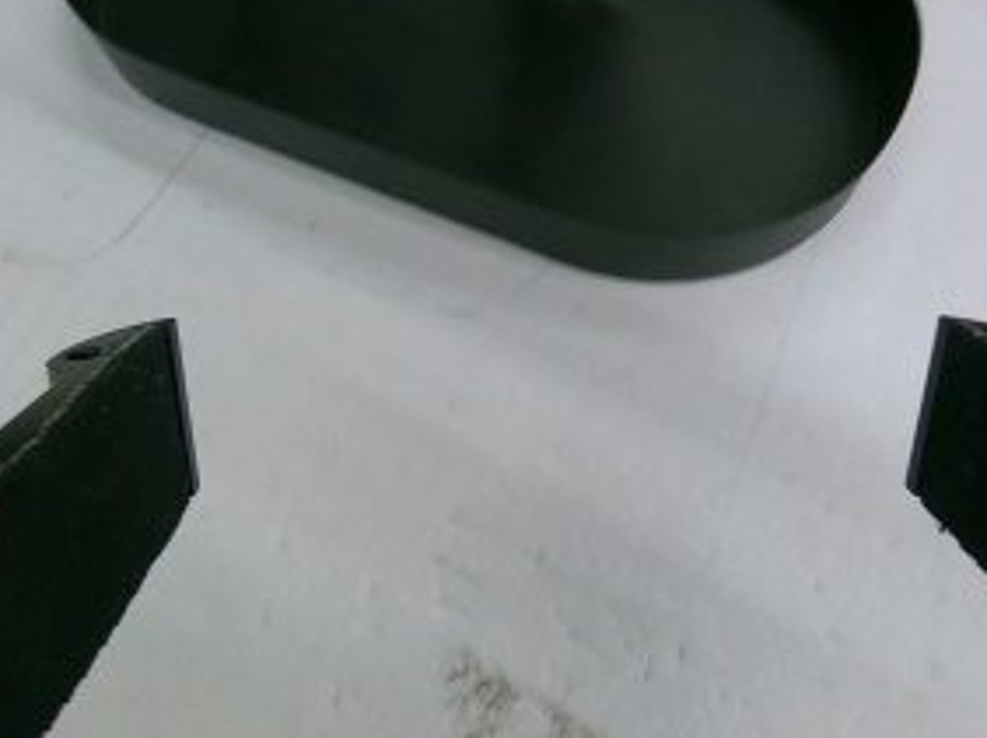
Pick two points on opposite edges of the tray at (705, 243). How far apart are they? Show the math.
True size ≈ 24.9 cm
Edges: (138, 89), (911, 89)
Size in pixels = 911 - 138 = 773 px
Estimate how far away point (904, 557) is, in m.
0.20
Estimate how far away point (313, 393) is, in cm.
22.3
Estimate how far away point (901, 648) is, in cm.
18.8
